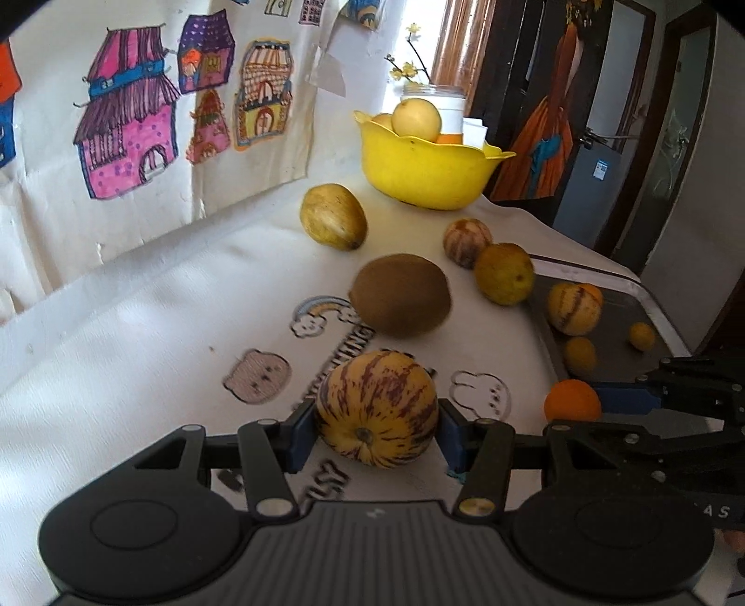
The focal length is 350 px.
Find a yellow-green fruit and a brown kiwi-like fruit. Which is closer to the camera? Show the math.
Yellow-green fruit: pixel (333, 217), depth ≈ 27.5 cm
Brown kiwi-like fruit: pixel (401, 294), depth ≈ 20.3 cm
Depths: 20.3 < 27.5
Closer to the camera: brown kiwi-like fruit
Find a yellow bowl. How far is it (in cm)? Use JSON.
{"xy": [426, 173], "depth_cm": 36.4}
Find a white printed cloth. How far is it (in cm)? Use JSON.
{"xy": [140, 373], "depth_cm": 15.9}
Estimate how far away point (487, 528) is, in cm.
5.2
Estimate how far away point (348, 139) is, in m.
0.430
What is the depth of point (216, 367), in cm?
17.6
